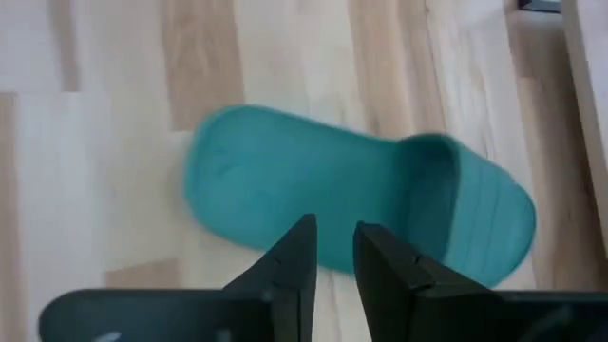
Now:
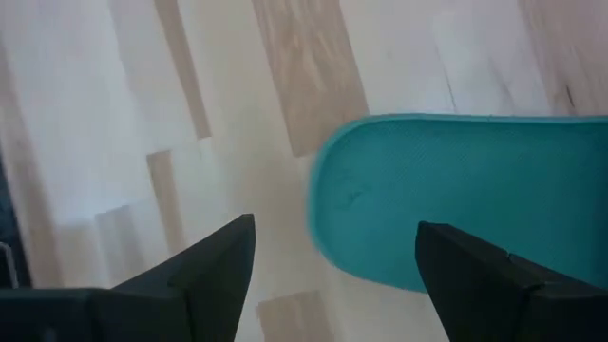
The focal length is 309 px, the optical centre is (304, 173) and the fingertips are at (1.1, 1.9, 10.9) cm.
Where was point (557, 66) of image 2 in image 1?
[372, 106]
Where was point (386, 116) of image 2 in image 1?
[258, 106]
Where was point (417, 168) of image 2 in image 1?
[278, 155]
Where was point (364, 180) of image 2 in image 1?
[235, 158]
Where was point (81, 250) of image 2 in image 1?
out of view
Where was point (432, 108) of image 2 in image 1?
[293, 111]
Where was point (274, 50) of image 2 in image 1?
[170, 28]
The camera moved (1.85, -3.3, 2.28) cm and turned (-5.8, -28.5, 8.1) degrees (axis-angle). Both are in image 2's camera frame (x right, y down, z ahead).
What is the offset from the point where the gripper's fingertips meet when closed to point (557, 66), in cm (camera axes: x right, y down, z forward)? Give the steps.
Match in image 1: (372, 106)
Lens distortion: small
Without the rotation = (372, 106) rotated by (5.8, 28.5, -8.1) degrees = (560, 22)
Shift in y = 22 − 66 = -44 px
Pixels from centre = 22 − 173 = -151 px
Depth = (focal length × move down − pixels from centre × move ahead) / shift = (309 × (-3.3) − (-151) × 2.28) / (-44) = (-1019.7 − (-344.28)) / (-44) = -675.42 / (-44) = 15.4 cm
Right of the camera ≈ 12.8 cm
Down from the camera ≈ -5.4 cm
Offset = (right, down, depth) − fingertips = (12.8, -5.4, 15.4) − (1.1, 1.9, 10.9) = (11.7, -7.3, 4.5) cm
Between the fingers? no
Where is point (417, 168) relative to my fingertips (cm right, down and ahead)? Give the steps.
Match in image 1: (278, 155)
Lens distortion: small
Without the rotation = (278, 155) rotated by (5.8, 28.5, -8.1) degrees = (435, 112)
Shift in y = 112 − 168 = -56 px
Pixels from centre = 112 − 173 = -61 px
Depth = (focal length × move down − pixels from centre × move ahead) / shift = (309 × (-3.3) − (-61) × 2.28) / (-56) = (-1019.7 − (-139.08)) / (-56) = -880.62 / (-56) = 15.7 cm
Right of the camera = (x − centre x) × depth / focal length = (417 − 304) × 15.7 / 309 = 5.7 cm
Down from the camera = (y − centre y) × depth / focal length = (168 − 173) × 15.7 / 309 = -0.3 cm
Offset = (right, down, depth) − fingertips = (5.7, -0.3, 15.7) − (1.1, 1.9, 10.9) = (4.6, -2.2, 4.8) cm
Between the fingers? no
